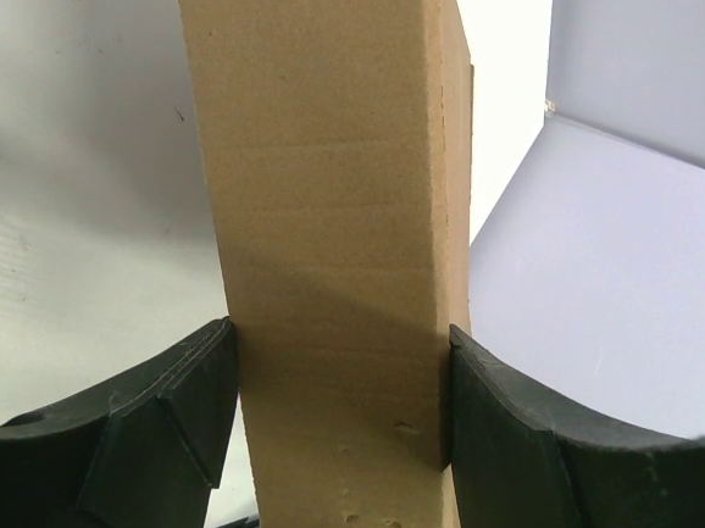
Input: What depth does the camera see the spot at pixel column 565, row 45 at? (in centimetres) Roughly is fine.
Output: 69 centimetres
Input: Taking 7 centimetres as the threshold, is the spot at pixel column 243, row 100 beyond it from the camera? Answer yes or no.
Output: yes
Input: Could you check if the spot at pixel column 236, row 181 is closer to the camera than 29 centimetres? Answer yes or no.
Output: yes
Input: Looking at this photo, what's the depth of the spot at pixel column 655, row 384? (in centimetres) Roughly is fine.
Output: 66 centimetres
